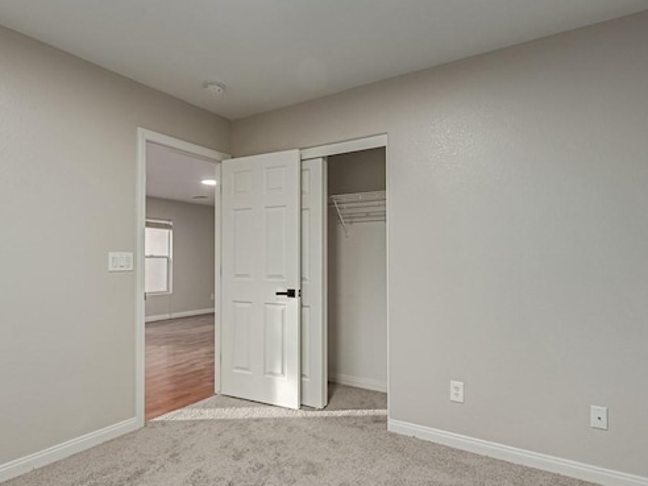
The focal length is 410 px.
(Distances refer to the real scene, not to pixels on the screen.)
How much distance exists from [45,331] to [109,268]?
53cm

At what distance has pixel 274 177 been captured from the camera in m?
3.32

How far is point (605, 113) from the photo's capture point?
7.29 feet

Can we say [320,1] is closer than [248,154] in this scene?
Yes

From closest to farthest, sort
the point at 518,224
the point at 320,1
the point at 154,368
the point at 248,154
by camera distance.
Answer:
the point at 320,1, the point at 518,224, the point at 248,154, the point at 154,368

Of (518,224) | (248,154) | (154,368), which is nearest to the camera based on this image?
(518,224)

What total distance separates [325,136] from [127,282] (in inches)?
69.8

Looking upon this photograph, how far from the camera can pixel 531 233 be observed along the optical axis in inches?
93.6

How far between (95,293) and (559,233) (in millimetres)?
2776

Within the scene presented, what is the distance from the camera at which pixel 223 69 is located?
273 centimetres

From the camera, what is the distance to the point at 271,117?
137 inches

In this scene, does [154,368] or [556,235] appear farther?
[154,368]

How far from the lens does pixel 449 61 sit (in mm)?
2656

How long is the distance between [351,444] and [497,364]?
1.02 meters

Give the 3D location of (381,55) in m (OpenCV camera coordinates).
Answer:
(0.35, -1.14, 2.58)

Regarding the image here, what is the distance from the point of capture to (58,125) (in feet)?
7.96

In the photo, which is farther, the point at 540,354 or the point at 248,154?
the point at 248,154

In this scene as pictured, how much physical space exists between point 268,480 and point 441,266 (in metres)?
1.60

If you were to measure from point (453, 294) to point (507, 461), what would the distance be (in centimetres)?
100

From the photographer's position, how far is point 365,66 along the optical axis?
2.71 m

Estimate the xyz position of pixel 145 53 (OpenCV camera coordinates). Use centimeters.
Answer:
(-108, -114, 250)

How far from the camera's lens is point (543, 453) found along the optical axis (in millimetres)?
2298

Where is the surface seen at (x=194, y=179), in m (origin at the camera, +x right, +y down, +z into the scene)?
(-1.98, -0.96, 6.29)
